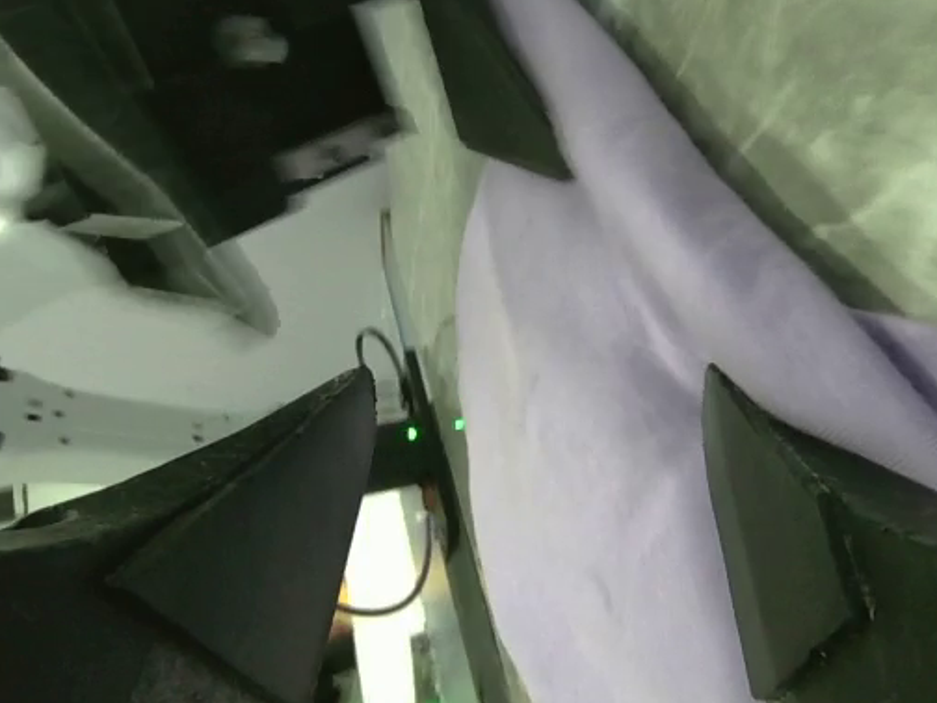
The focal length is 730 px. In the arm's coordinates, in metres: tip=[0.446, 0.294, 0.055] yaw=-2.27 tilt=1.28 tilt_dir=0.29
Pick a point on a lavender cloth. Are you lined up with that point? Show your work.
Lavender cloth: pixel (608, 283)
Going straight down, the gripper lands at: (677, 362)
Gap right in the picture ≈ -0.034 m
Gap up in the picture ≈ 0.008 m
Picture right, in the arm's axes = (cos(yaw), sin(yaw)) = (cos(-2.27), sin(-2.27)) = (-0.644, -0.765)
Picture up, in the arm's axes = (-sin(yaw), cos(yaw)) = (0.765, -0.644)
Move = gap right × picture right + gap up × picture up = -0.034 × (-0.644, -0.765) + 0.008 × (0.765, -0.644) = (0.028, 0.021) m
Target = tip + move = (0.446, 0.294) + (0.028, 0.021) = (0.474, 0.315) m
Length of the move = √(0.028² + 0.021²) = 0.035 m
Lined up (within 0.02 m)? 0.035 ≥ 0.02, so no
